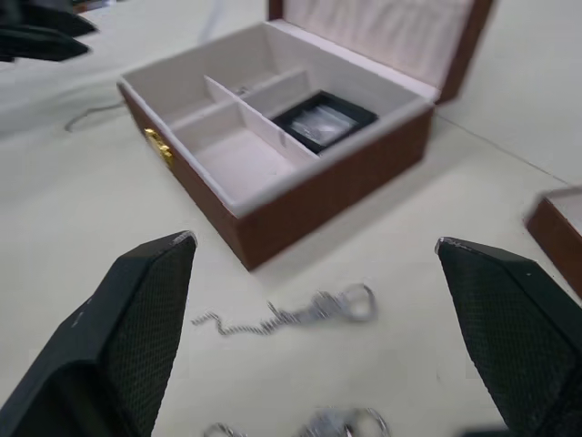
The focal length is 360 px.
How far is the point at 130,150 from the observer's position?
35.3 centimetres

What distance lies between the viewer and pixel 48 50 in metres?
0.351

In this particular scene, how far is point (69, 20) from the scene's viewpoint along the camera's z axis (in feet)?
1.305

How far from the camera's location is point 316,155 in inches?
10.87

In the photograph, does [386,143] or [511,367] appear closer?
[511,367]

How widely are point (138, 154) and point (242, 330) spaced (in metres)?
0.222

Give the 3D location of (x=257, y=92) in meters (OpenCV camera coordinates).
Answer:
(-0.032, -0.119, 0.336)

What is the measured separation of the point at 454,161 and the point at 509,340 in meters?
0.250

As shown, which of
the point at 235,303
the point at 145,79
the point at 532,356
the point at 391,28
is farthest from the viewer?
the point at 145,79

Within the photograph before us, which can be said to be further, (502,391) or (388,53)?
(388,53)

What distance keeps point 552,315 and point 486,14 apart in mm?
223

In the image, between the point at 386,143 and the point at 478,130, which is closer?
the point at 386,143

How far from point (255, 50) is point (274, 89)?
71 millimetres

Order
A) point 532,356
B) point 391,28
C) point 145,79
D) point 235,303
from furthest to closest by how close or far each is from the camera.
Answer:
point 145,79 → point 391,28 → point 235,303 → point 532,356

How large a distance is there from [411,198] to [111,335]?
0.248m

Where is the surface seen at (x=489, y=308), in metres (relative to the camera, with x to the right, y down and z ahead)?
(0.044, 0.020, 0.078)

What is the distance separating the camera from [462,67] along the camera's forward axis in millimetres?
239

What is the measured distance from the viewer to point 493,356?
0.253 ft

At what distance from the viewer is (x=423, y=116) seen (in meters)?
0.251

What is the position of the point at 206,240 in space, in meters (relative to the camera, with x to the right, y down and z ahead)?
(-0.062, 0.017, 0.264)

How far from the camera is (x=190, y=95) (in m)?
0.366

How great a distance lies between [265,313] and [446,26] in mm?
228

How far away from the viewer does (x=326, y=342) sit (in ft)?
0.667
